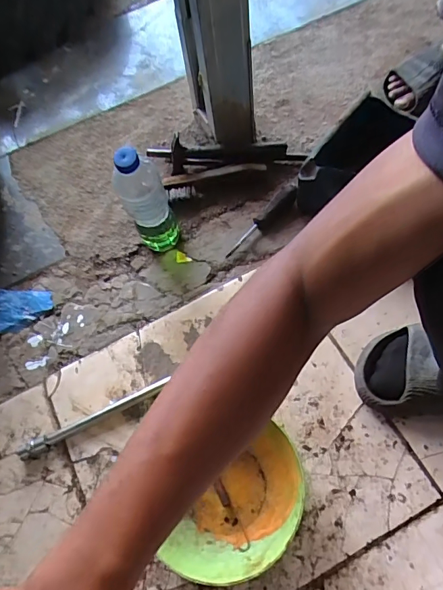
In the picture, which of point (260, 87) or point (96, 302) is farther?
point (260, 87)

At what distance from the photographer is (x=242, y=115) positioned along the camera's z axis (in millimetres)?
746

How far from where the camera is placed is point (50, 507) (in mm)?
576

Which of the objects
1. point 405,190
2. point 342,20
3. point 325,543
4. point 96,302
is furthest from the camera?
point 342,20

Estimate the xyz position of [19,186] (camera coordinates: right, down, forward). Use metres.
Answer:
(-0.381, -0.205, 0.824)

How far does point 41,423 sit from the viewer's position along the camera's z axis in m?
0.625

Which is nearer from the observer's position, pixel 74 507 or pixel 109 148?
pixel 74 507

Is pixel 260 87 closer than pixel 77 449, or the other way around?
pixel 77 449

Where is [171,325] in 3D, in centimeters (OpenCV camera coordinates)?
(-7.7, 4.7, 67.7)

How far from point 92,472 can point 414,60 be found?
0.808 meters

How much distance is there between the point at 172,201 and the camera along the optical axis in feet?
2.485

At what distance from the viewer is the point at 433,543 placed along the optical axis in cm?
51.8

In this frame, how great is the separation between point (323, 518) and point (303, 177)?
1.538 ft

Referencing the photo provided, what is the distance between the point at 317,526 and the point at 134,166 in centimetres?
49.8

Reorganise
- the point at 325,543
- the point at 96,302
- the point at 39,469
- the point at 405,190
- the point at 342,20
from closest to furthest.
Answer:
the point at 405,190 < the point at 325,543 < the point at 39,469 < the point at 96,302 < the point at 342,20

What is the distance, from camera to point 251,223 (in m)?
0.729

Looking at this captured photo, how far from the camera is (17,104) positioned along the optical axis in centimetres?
91.7

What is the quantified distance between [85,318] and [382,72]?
67.2 centimetres

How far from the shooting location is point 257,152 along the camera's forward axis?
75.7 cm

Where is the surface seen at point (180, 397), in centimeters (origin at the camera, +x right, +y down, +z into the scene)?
(-2.7, 6.8, 28.8)

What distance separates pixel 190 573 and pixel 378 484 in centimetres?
25.2

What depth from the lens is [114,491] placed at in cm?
26.9

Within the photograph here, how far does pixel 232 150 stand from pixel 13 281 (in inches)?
17.18
